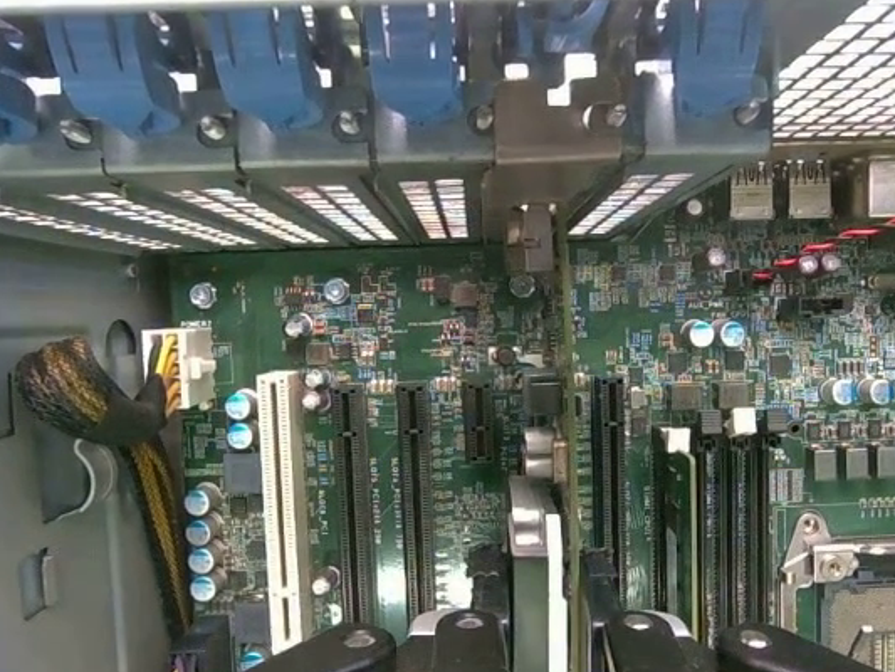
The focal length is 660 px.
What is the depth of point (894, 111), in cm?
15.3
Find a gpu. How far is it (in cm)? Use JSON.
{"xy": [534, 556], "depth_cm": 14.6}
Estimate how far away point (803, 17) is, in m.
0.098
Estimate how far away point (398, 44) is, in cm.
8.6
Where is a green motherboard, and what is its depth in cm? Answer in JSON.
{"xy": [387, 328], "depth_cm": 21.0}
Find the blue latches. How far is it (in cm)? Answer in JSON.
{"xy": [412, 61], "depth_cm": 8.7}
